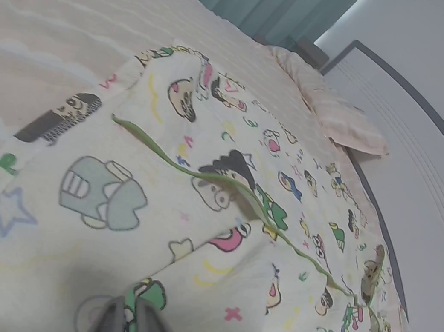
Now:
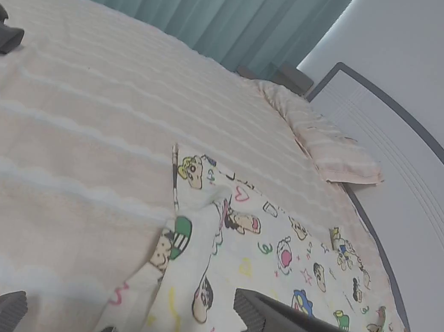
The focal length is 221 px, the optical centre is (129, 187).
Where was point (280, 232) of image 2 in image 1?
[268, 123]
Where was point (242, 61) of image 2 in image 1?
[260, 31]
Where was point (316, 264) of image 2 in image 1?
[307, 172]
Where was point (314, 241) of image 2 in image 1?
[305, 153]
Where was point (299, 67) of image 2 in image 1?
[316, 43]
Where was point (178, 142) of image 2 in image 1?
[177, 42]
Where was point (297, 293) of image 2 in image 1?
[284, 177]
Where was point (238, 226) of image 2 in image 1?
[224, 100]
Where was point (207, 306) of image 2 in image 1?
[188, 119]
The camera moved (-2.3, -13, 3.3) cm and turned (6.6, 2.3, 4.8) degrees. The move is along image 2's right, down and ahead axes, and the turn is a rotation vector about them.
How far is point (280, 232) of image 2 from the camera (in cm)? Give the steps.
Match in image 1: (268, 123)
Lens distortion: too large to triangulate
Depth by eye ~ 25.7 cm
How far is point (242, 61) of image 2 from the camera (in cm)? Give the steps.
Match in image 1: (260, 31)
Lens distortion: too large to triangulate
Depth by eye ~ 127.0 cm
